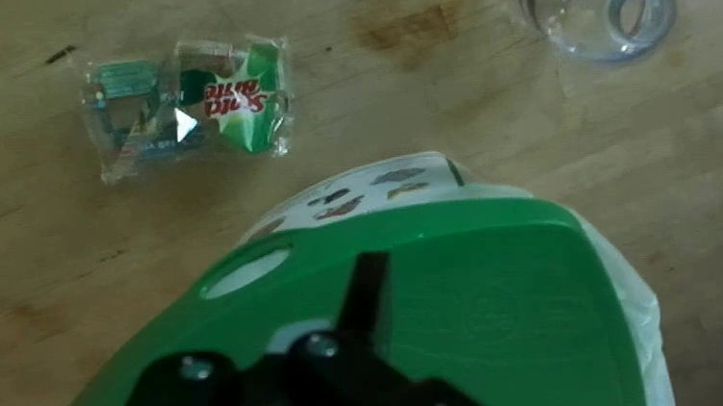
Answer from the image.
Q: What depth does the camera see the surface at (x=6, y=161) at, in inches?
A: Maybe 19.3 in.
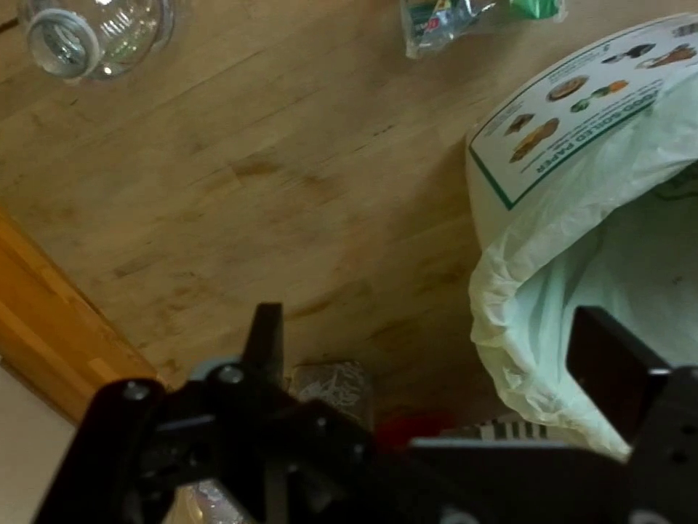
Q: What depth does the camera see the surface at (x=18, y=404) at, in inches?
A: Maybe 65.6 in.
